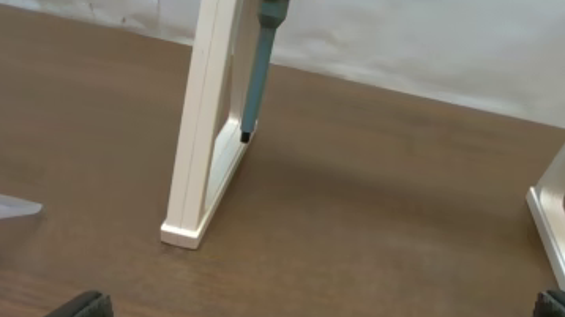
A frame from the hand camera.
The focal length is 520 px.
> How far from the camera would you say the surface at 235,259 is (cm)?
34.8cm, roughly.
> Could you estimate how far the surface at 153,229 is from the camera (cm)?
Looks like 36.0cm.
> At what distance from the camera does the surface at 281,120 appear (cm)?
Maybe 51.4cm.
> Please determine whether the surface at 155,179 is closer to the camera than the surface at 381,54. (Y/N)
Y
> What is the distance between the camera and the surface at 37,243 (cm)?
About 33.4cm from the camera.
